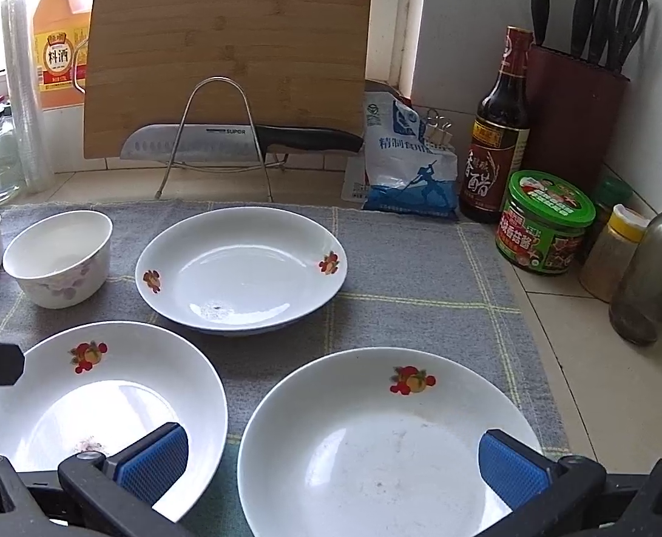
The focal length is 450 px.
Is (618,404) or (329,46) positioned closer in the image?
(618,404)

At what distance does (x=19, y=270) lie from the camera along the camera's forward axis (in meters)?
0.349

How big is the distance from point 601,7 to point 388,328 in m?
0.484

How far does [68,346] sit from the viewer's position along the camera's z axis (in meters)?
0.293

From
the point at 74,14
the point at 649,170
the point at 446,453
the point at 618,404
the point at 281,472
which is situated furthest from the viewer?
the point at 74,14

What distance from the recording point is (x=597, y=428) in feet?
0.962

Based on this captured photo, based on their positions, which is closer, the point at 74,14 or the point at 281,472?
the point at 281,472

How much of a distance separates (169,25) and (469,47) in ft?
1.247

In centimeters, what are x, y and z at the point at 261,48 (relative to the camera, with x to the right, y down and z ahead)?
(-8.4, -26.9, 50.0)

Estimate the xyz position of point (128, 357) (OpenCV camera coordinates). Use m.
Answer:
(-0.148, 0.062, 0.303)

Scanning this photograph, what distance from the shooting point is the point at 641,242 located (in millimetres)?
363

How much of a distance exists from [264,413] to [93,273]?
210 mm

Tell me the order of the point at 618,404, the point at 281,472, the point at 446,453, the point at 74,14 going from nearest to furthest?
the point at 281,472
the point at 446,453
the point at 618,404
the point at 74,14

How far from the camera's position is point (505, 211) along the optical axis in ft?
1.554

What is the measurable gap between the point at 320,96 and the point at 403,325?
1.005 ft

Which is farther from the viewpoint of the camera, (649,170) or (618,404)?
(649,170)

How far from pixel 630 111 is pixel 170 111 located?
562mm

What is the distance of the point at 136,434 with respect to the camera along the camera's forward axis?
0.860 feet

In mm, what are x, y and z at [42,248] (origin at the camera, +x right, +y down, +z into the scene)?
(-284, -29, 383)

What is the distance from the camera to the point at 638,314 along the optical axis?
36.8cm

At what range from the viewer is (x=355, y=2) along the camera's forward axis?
0.490m

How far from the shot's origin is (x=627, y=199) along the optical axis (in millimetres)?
430

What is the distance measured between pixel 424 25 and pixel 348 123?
171 mm
